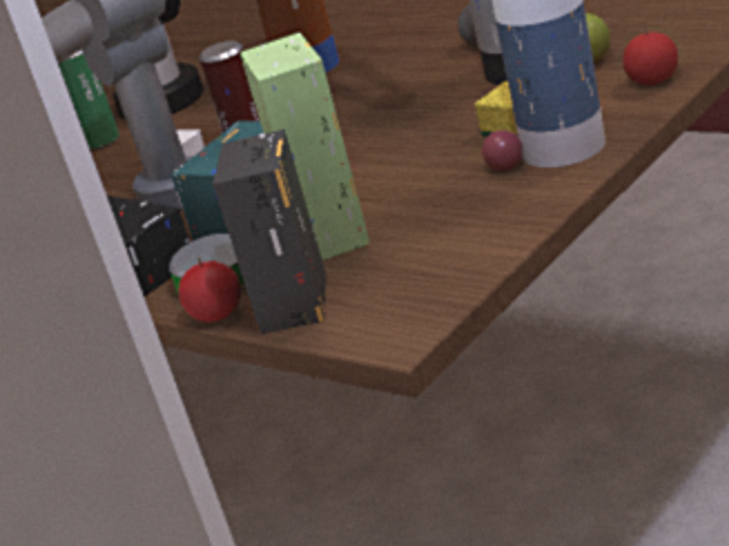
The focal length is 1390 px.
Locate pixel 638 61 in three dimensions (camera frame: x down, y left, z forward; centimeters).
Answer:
(-23.0, -29.9, 156.2)

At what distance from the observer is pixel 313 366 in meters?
1.262

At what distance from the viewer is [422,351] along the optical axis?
1.210 meters

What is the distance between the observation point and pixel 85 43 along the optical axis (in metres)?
1.534

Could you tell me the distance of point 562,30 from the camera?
4.601ft

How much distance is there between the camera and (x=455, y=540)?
6.473ft

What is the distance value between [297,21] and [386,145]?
316 mm

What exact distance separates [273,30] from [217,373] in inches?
33.93

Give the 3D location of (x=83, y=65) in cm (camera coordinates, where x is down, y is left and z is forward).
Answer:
(-26.8, 36.4, 180.7)

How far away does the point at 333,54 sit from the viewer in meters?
1.906

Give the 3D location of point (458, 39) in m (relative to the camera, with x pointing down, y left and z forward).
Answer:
(-0.309, -0.123, 1.885)

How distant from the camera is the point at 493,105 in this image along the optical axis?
5.081 feet

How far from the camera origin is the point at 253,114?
1.673m

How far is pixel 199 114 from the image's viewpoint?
6.166ft
